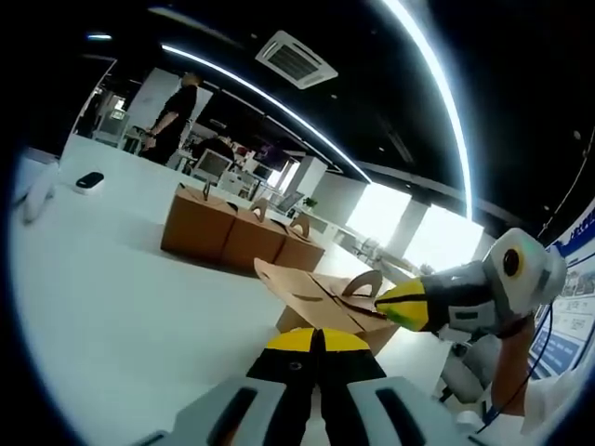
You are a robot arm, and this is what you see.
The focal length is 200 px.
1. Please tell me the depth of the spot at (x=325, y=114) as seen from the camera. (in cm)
332.4 cm
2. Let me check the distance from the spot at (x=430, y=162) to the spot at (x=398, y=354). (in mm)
3859 mm
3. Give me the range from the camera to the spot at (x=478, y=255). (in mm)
3147 mm
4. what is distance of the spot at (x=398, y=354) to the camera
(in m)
0.276 m
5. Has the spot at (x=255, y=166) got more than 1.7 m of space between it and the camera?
yep
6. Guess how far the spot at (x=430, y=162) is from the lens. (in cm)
303.7 cm
